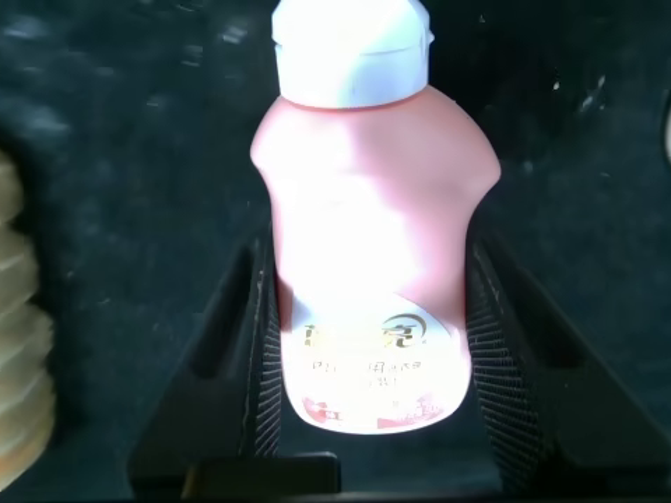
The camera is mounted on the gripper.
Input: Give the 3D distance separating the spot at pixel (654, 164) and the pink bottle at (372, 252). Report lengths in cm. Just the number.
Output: 11.5
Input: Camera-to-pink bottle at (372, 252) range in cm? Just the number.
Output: 8.9
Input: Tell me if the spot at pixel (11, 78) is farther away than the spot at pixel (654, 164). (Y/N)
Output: N
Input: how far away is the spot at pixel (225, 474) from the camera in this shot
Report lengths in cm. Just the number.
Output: 6.1
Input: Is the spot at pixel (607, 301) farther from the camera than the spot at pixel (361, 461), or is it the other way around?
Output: spot at pixel (361, 461)
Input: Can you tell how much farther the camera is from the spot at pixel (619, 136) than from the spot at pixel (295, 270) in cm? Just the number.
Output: 4.4
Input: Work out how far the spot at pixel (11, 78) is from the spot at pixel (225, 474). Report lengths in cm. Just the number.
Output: 11.1
